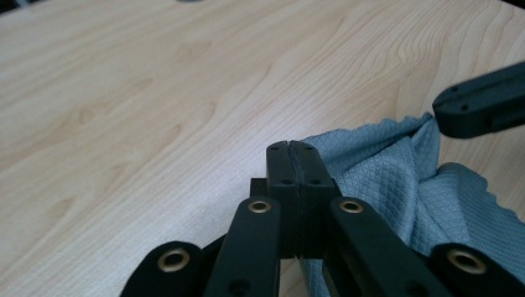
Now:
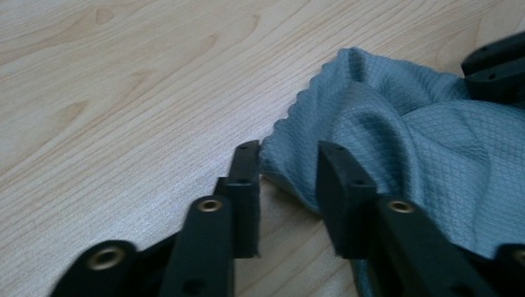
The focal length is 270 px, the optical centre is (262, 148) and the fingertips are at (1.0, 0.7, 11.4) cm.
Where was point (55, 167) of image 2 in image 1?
[48, 261]
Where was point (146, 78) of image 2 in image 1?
[123, 170]
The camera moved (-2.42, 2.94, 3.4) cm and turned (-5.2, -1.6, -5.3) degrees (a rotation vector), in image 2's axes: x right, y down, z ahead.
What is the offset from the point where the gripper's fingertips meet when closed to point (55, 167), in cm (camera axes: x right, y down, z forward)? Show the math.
In image 1: (48, 261)
Lens distortion: small
Corrected for the turn = (48, 261) rotated by (5.2, 1.6, 5.3) degrees = (58, 213)
Parallax in y = 213 − 167 = 46 px
Pixels from centre = 213 − 148 = 65 px
Depth = (focal length × move down − pixels from centre × move ahead) ÷ parallax = (270 × 2.94 − 65 × 3.4) ÷ 46 = (793.8 − 221) ÷ 46 = 572.8 ÷ 46 = 12.5 cm
Right of the camera = (x − centre x) × depth ÷ focal length = (55 − 262) × 12.5 ÷ 270 = -9.6 cm
Down from the camera = (y − centre y) × depth ÷ focal length = (167 − 148) × 12.5 ÷ 270 = 0.9 cm
From the fingertips = (right, down, depth) − fingertips = (-9.6, 0.9, 12.5) − (1.0, 0.7, 11.4) = (-10.6, 0.2, 1.1) cm
Between the fingers? no
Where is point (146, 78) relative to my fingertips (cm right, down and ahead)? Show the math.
In image 1: (123, 170)
Lens distortion: small
Corrected for the turn = (123, 170) rotated by (5.2, 1.6, 5.3) degrees = (132, 133)
Parallax in y = 133 − 78 = 55 px
Pixels from centre = 133 − 148 = -15 px
Depth = (focal length × move down − pixels from centre × move ahead) ÷ parallax = (270 × 2.94 − (-15) × 3.4) ÷ 55 = (793.8 − (-51)) ÷ 55 = 844.8 ÷ 55 = 15.4 cm
Right of the camera = (x − centre x) × depth ÷ focal length = (146 − 262) × 15.4 ÷ 270 = -6.6 cm
Down from the camera = (y − centre y) × depth ÷ focal length = (78 − 148) × 15.4 ÷ 270 = -4.0 cm
From the fingertips = (right, down, depth) − fingertips = (-6.6, -4.0, 15.4) − (1.0, 0.7, 11.4) = (-7.6, -4.7, 4.0) cm
Between the fingers? no
